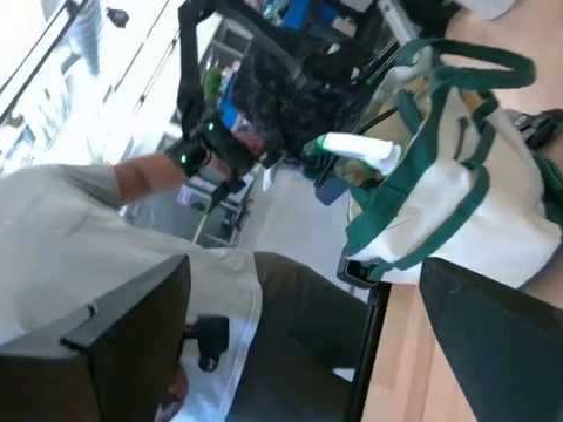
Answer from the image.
(1) Checking: how far is pixel (355, 220) from my camera right now?
a) 275 mm
b) 149 mm
Solution: a)
(2) Which one's further back, pixel (561, 171) or pixel (80, 108)?
a) pixel (80, 108)
b) pixel (561, 171)
Solution: a)
(3) What's the straight distance from pixel (54, 99) over to pixel (52, 116)?
a) 190 mm
b) 130 mm
Solution: a)
(4) What distance separates pixel (54, 99) from the camera?
a) 3712 mm
b) 1074 mm
c) 6899 mm
d) 1997 mm
Solution: a)
(5) Is pixel (52, 116) nearer than 2000 mm to the camera or not?
a) No
b) Yes
Solution: a)
